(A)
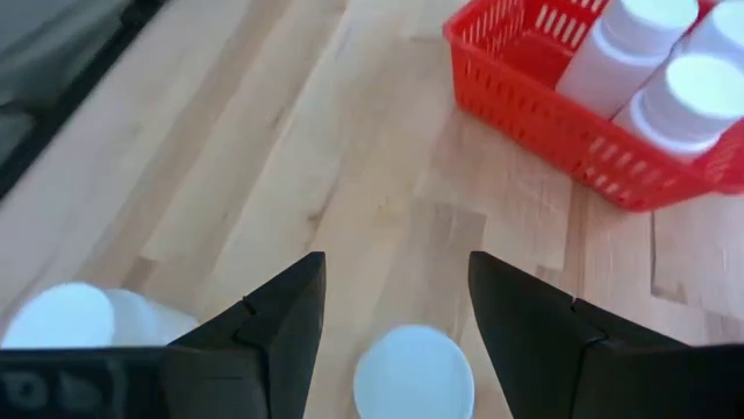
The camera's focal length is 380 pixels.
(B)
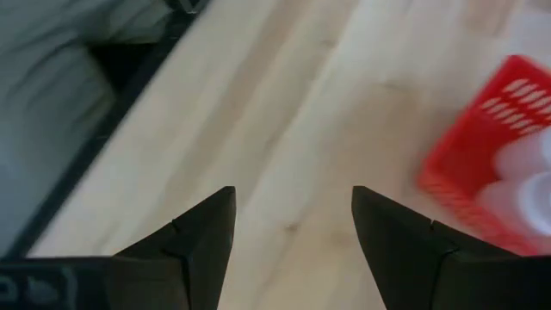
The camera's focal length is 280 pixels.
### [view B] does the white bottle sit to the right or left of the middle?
Right.

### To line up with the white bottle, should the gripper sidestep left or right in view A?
Right.

